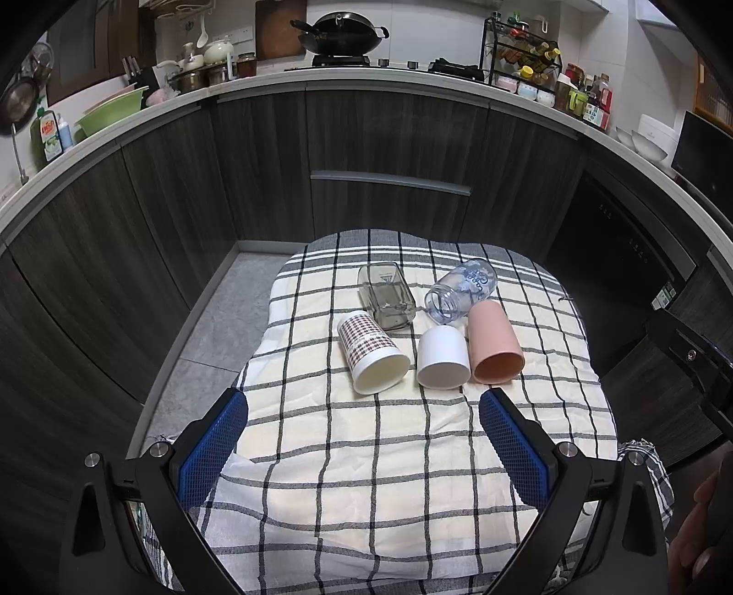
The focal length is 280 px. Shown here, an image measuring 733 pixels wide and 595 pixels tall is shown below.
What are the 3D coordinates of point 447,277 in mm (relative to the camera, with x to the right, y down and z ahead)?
(129, -50, 412)

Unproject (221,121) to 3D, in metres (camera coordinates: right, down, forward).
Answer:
(-0.520, -0.697, 0.765)

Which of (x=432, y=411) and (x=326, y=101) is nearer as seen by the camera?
(x=432, y=411)

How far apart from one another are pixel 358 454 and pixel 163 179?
898 millimetres

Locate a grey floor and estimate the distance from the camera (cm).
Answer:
[216, 321], 100.6 cm

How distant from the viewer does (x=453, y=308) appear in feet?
1.302

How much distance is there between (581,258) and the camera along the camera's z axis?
2.459 feet

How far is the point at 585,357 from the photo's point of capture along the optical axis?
38.3 cm

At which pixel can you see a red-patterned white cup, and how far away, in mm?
[372,353], 313 mm

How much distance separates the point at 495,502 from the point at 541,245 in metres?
1.094

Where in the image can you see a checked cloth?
[376,467]

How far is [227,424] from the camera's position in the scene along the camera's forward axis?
0.087 m

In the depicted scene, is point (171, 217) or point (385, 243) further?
point (171, 217)

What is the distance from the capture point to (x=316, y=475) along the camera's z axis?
0.274m

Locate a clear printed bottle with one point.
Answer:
(461, 291)

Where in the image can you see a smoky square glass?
[386,296]

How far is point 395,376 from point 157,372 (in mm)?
836

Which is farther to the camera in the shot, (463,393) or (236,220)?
(236,220)

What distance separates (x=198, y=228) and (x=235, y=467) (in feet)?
3.011

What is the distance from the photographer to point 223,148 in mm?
856

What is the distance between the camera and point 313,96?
0.707 m

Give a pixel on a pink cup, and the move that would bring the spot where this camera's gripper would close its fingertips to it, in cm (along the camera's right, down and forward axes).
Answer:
[495,342], offset (16.8, 0.6, 19.6)

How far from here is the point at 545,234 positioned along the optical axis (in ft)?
3.166
